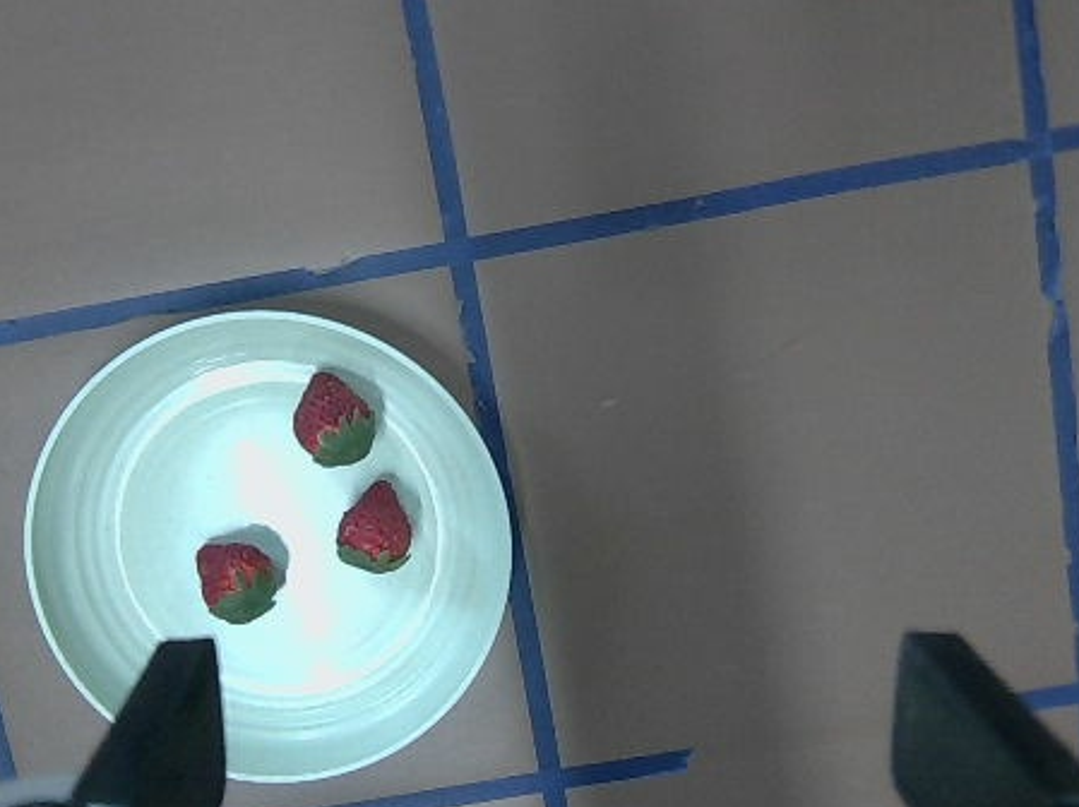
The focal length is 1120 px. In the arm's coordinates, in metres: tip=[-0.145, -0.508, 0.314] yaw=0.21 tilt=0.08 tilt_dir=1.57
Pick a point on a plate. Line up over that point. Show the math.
Plate: pixel (176, 455)
Spot straight below the gripper: (509, 387)
Gap right in the picture ≈ -0.138 m
Gap up in the picture ≈ -0.026 m
Picture right, in the arm's axes = (cos(yaw), sin(yaw)) = (cos(0.21), sin(0.21)) = (0.978, 0.208)
Picture up, in the arm's axes = (-sin(yaw), cos(yaw)) = (-0.208, 0.978)
Move = gap right · picture right + gap up · picture up = -0.138 · (0.978, 0.208) + (-0.026) · (-0.208, 0.978) = (-0.130, -0.054) m
Target = tip + move = (-0.145, -0.508) + (-0.130, -0.054) = (-0.275, -0.562) m
Distance to move = √((-0.130)² + (-0.054)²) = 0.141 m
Already lined up (within 0.02 m)? 0.141 ≥ 0.02, so no
